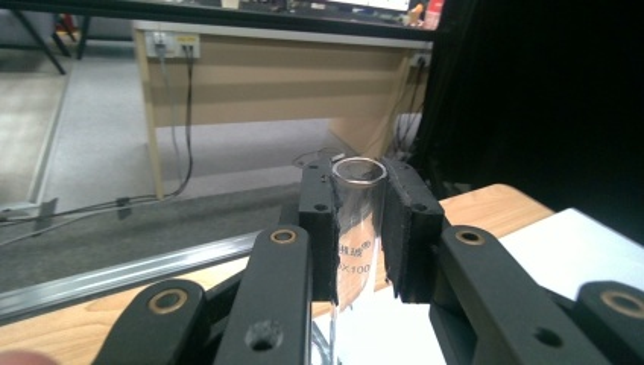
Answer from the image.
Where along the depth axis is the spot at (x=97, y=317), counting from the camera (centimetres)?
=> About 26.1 cm.
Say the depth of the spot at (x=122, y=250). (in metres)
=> Approximately 1.173 m.
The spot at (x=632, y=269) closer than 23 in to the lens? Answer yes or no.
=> yes
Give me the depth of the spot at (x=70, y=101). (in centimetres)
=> 219.3 cm.
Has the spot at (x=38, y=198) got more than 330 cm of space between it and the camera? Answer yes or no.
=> no
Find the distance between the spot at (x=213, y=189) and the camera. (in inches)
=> 61.4 in or so.
